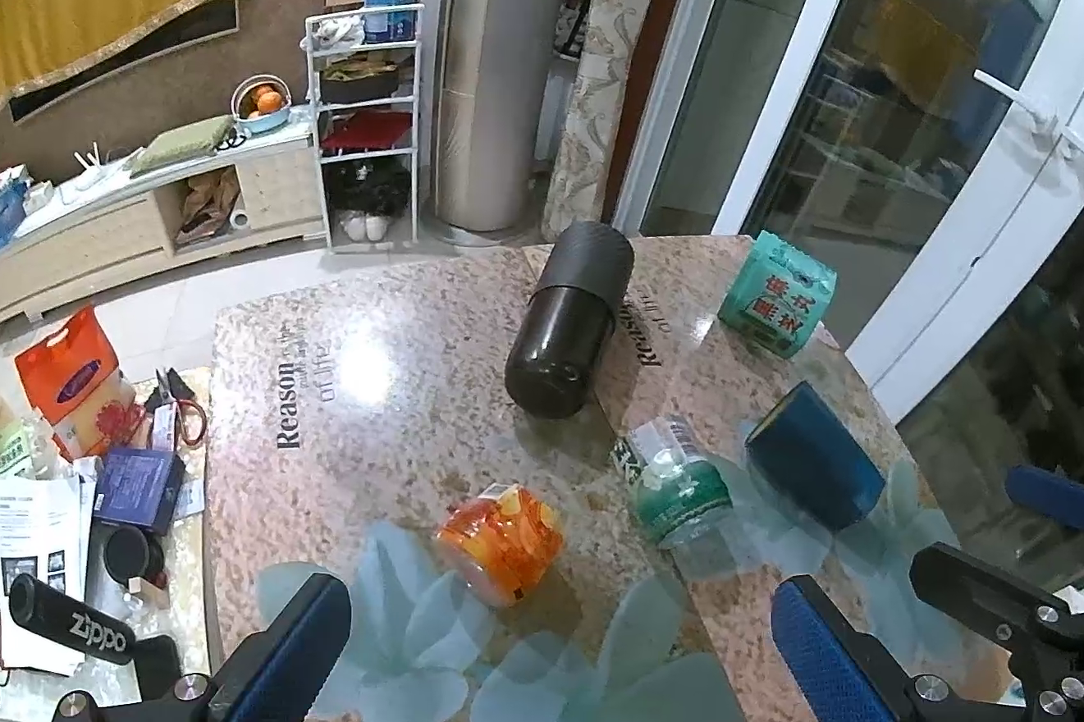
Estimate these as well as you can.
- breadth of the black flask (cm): 7.2
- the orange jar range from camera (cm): 27.8
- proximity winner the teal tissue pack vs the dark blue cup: dark blue cup
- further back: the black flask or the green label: black flask
